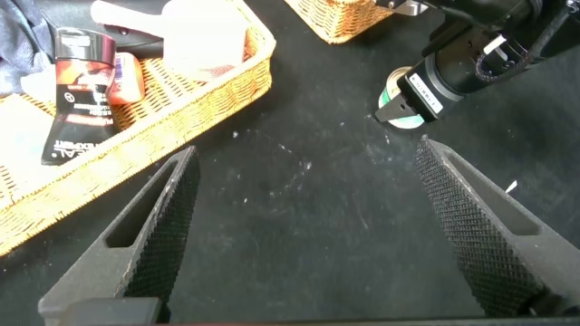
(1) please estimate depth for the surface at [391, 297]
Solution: It's 27.9 centimeters away.
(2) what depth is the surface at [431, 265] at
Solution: Around 29.3 centimeters.
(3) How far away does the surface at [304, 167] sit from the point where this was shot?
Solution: 32.5 centimeters, roughly.
